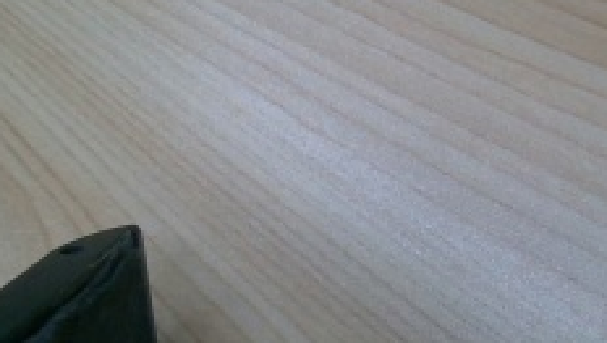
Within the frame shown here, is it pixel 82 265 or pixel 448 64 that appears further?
pixel 448 64

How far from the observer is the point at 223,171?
11.3 cm

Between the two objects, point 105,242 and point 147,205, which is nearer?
point 105,242

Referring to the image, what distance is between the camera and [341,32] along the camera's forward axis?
0.128 m

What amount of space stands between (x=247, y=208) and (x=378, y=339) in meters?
0.035

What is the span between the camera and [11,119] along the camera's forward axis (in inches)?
4.93

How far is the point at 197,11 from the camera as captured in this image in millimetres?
136

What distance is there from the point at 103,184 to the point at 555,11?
0.104 metres

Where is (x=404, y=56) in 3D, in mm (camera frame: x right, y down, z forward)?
(22, -25, 123)

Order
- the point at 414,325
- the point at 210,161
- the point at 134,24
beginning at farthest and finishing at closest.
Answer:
the point at 134,24
the point at 210,161
the point at 414,325

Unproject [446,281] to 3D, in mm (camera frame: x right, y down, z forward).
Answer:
(25, 19, 97)

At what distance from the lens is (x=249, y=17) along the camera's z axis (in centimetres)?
13.3

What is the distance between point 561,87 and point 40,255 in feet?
0.349

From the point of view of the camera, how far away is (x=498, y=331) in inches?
3.60

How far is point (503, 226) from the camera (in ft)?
0.331

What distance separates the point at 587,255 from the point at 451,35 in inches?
2.23

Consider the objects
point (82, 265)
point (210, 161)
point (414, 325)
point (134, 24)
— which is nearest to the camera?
point (82, 265)

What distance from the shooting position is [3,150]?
0.398 ft

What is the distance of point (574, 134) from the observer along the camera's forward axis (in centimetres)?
10.9

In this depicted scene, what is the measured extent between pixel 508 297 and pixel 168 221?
63 millimetres

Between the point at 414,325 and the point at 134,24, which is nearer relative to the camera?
the point at 414,325

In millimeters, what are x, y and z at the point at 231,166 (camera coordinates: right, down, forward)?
(-14, -1, 114)
